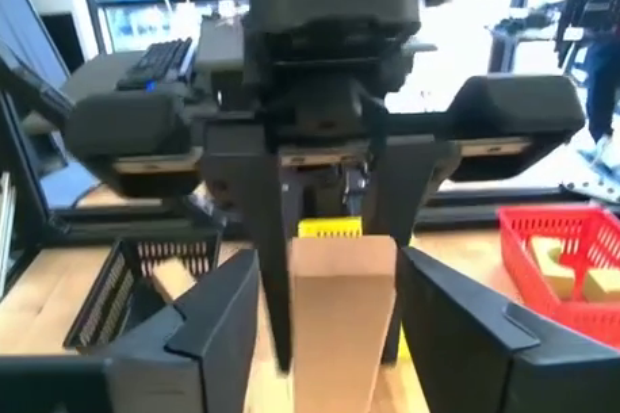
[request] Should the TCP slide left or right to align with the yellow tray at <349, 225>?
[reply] right
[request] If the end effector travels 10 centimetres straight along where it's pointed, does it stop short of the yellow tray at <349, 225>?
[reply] yes
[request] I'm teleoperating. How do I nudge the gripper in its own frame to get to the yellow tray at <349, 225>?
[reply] 5.5 centimetres to the right, 15.5 centimetres down and 35.2 centimetres forward
